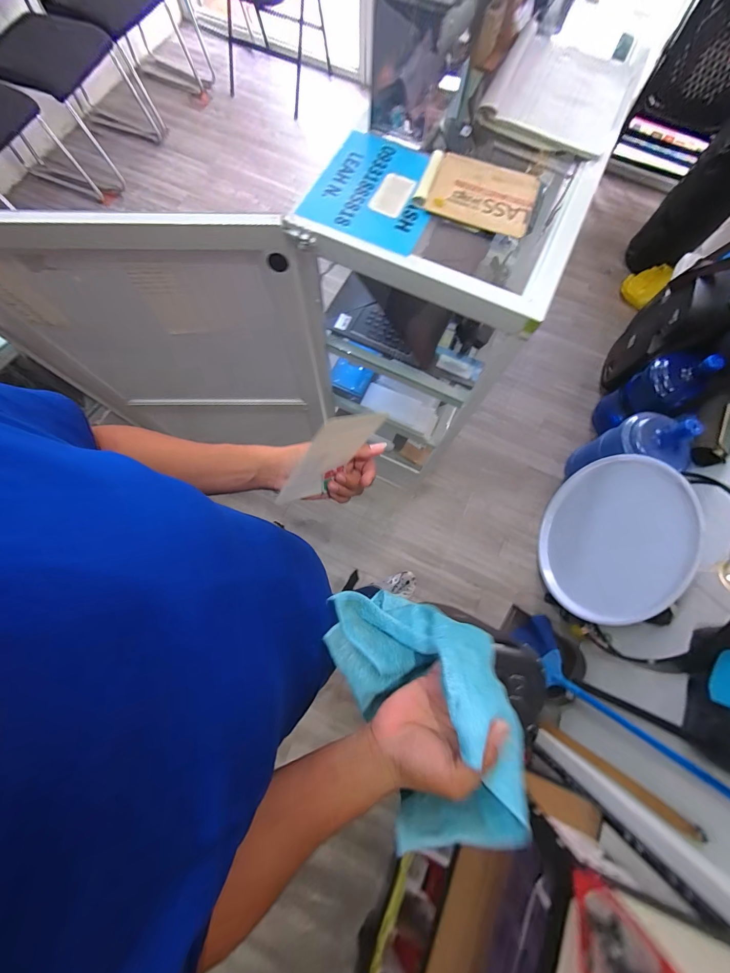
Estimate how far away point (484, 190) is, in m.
0.508
